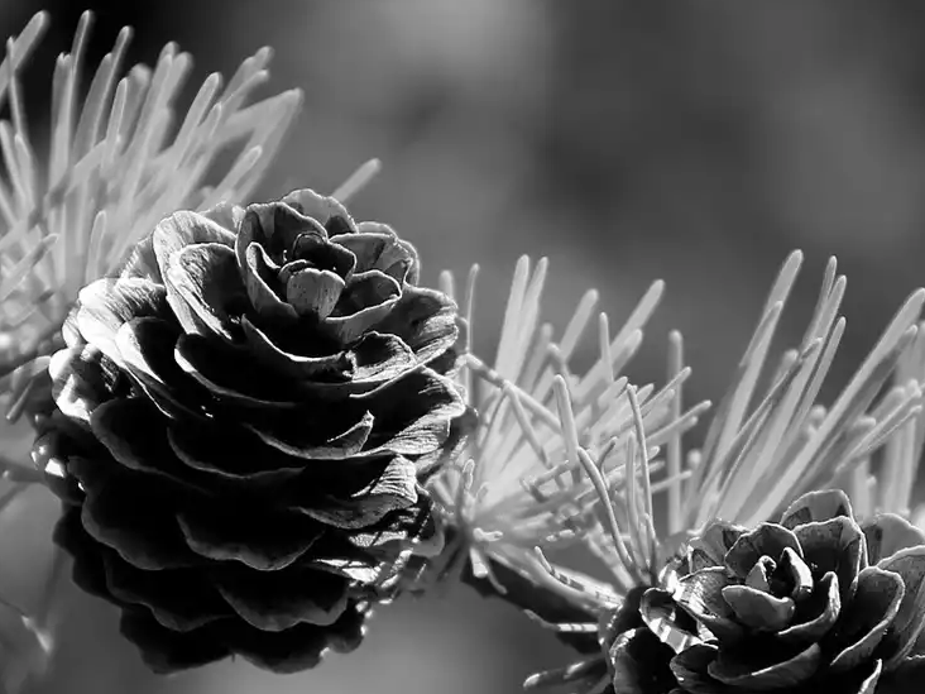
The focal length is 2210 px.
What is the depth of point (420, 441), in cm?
13.9
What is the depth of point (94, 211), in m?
0.15
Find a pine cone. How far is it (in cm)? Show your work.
Location: (250, 430)
Opposite edges: (172, 668), (327, 197)
Size in pixels = sqrt((327 - 172)^2 + (668 - 197)^2) = 496 px
Physical size: about 3.1 cm
Distance = focal length * physical size / size in pixels = 2210 * 3.1 / 496 = 13.8 cm
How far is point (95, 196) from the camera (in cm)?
15.0
